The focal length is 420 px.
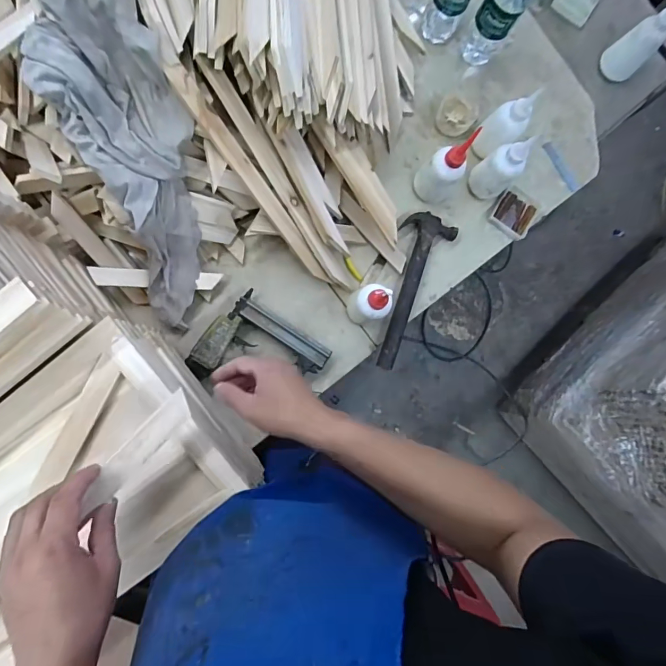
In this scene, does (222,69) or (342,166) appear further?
(342,166)

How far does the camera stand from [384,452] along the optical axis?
42.4 cm

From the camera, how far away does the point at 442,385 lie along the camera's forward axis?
4.676ft

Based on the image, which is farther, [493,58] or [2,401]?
[493,58]

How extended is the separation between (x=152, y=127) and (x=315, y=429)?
464 mm

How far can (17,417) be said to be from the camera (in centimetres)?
44.0

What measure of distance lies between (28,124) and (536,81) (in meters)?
0.831

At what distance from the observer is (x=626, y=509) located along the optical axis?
110.2 cm

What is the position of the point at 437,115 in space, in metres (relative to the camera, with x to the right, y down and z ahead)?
(0.177, -0.370, 0.730)

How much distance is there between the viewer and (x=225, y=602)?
0.309 m

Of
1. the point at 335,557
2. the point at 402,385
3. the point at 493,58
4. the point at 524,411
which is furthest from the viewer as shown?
the point at 402,385

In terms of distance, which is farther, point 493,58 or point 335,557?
point 493,58

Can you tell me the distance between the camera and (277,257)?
69.8 cm

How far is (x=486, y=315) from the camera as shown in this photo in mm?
1444

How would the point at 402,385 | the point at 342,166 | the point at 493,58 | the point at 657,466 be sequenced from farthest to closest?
the point at 402,385, the point at 657,466, the point at 493,58, the point at 342,166

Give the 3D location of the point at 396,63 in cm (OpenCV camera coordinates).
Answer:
(10.5, -44.6, 71.0)

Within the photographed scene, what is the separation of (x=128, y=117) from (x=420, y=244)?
1.543 feet

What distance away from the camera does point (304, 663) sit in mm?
238

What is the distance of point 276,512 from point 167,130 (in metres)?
0.511

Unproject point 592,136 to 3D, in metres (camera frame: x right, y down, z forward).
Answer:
(0.477, -0.361, 0.794)

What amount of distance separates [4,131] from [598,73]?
0.988m

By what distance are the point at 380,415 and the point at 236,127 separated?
1009mm

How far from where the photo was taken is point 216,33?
54.5 cm
